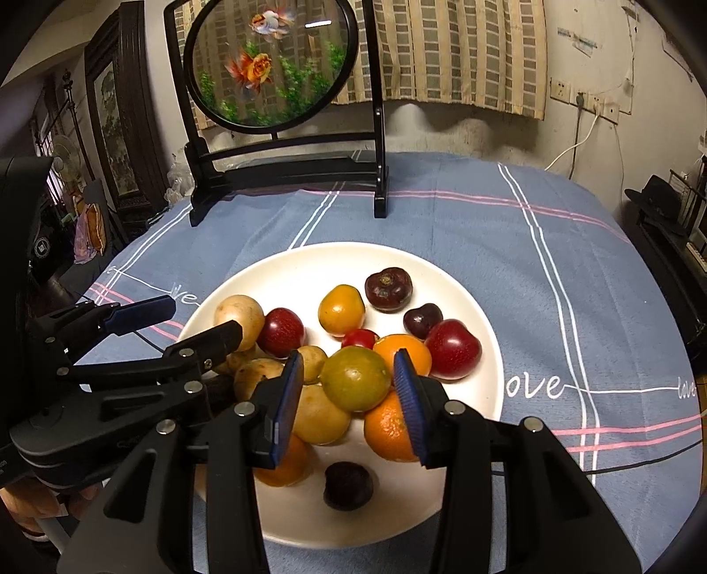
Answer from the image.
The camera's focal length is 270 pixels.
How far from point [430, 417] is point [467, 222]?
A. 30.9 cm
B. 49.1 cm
A
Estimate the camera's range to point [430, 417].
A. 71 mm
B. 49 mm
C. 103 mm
A
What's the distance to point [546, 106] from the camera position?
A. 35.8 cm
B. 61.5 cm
B
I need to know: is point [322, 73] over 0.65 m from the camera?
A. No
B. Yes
A
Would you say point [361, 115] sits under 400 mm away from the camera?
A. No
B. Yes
A
